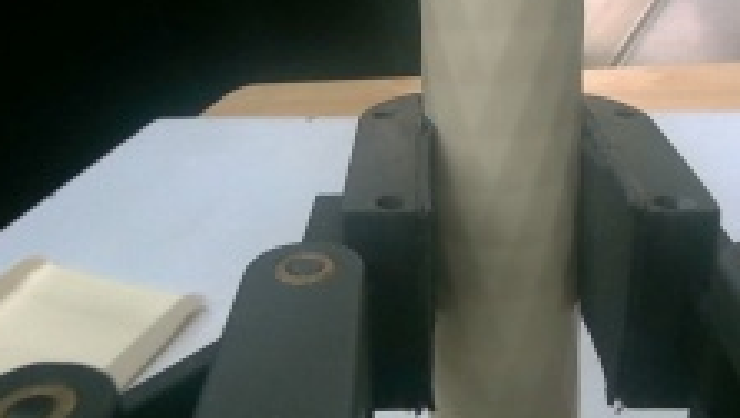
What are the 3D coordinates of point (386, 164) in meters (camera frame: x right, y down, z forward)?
(0.002, -0.005, 0.085)

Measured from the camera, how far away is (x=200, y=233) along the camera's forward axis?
1.609ft

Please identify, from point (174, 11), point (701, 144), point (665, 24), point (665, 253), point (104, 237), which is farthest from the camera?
point (665, 24)

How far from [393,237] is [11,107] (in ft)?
4.01

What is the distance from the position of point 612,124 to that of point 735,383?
0.04m

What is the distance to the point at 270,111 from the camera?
0.67 metres

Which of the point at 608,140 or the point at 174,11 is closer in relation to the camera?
the point at 608,140

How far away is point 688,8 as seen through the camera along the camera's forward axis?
82.98 inches

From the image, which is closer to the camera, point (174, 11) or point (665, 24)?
point (174, 11)

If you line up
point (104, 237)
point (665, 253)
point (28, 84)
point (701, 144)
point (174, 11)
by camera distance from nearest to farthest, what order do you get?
point (665, 253) → point (701, 144) → point (104, 237) → point (28, 84) → point (174, 11)

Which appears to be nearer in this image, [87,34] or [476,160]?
[476,160]

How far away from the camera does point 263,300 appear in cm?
6.9

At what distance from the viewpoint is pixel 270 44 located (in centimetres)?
159.2

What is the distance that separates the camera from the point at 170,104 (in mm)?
1414

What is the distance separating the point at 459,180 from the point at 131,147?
617 mm

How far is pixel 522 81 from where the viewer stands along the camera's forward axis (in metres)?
0.09

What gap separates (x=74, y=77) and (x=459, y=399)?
4.207 feet

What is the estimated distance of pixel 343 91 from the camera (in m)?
0.65

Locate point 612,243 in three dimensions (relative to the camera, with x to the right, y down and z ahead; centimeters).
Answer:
(2.8, 0.4, 8.0)

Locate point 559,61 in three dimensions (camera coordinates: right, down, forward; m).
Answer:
(0.023, -0.018, 0.085)

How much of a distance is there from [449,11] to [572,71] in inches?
0.67

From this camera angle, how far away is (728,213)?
32.7 centimetres
